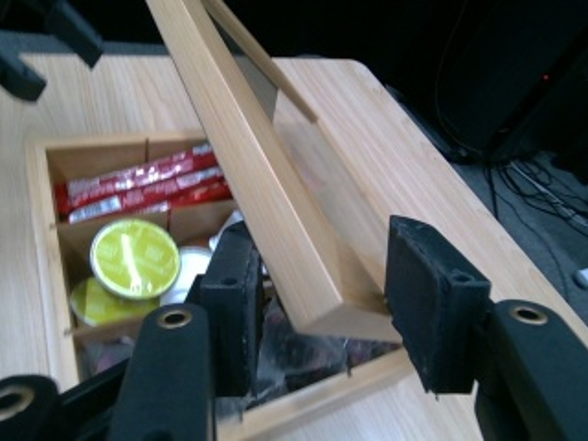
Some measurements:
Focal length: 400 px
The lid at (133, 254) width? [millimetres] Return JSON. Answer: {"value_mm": 52}
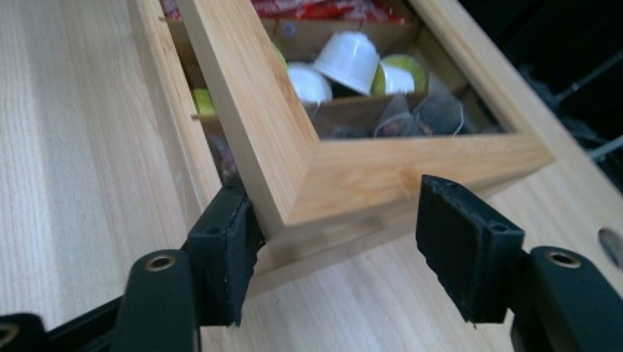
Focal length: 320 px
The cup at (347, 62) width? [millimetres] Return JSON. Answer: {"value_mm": 40}
